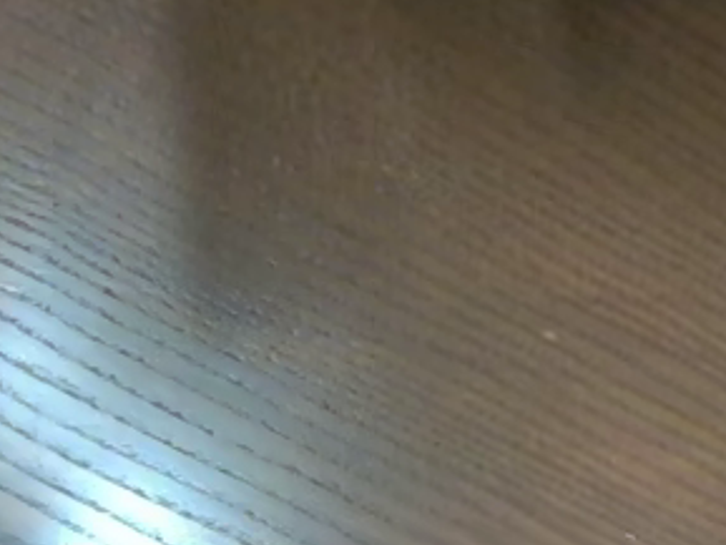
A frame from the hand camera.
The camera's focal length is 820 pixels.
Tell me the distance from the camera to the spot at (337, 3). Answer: 0.170 m
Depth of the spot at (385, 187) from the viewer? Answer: 0.179 m
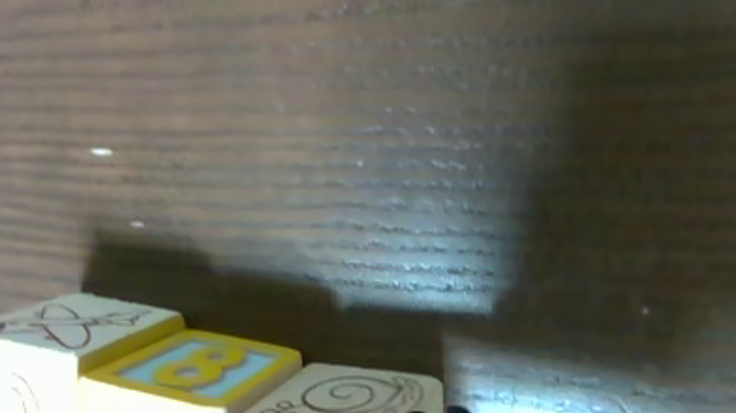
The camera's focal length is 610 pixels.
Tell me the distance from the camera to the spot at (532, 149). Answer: 0.105 m
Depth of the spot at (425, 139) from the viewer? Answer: 0.112 m
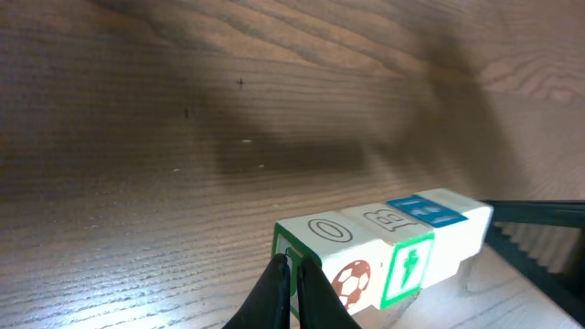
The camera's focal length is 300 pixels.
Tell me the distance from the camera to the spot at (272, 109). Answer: 0.192 m
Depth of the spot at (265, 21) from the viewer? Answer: 0.191 m
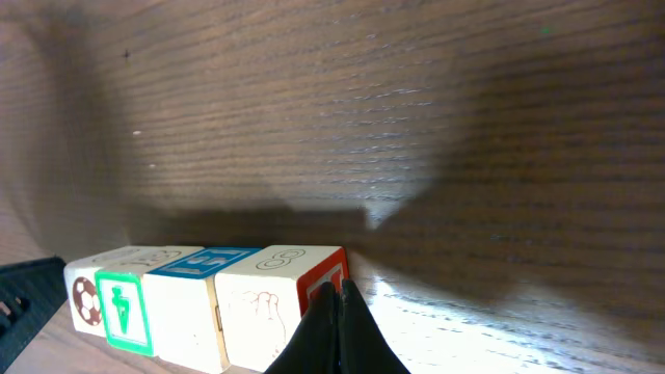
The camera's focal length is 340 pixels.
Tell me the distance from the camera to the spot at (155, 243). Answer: 0.159 m
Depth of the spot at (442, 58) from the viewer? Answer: 0.092 m
